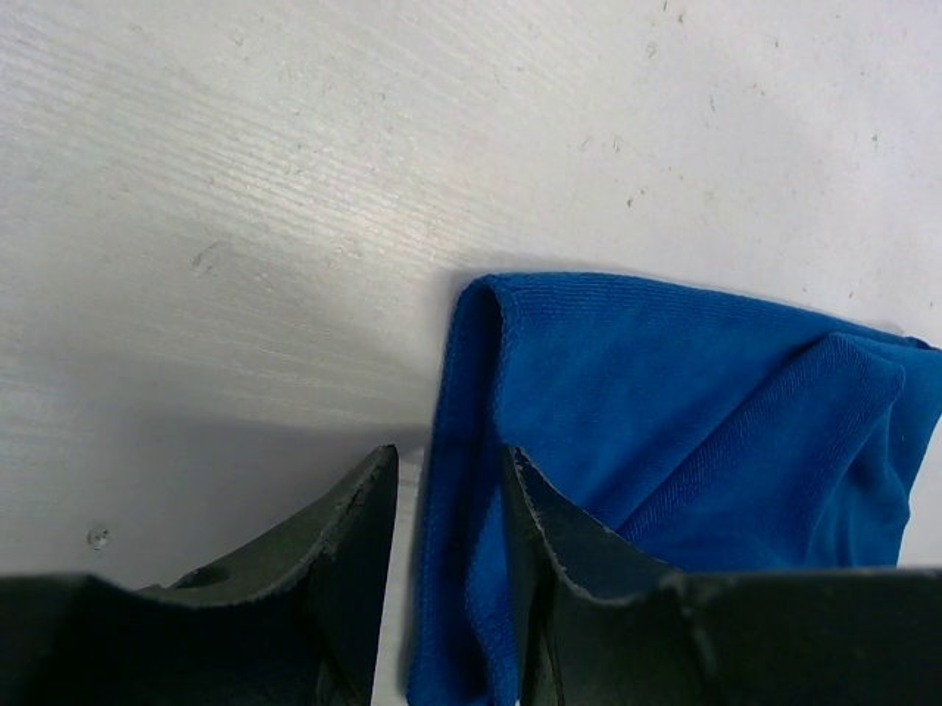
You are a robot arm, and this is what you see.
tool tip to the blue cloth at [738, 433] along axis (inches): 1.7
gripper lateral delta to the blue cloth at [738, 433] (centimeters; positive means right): 10.8
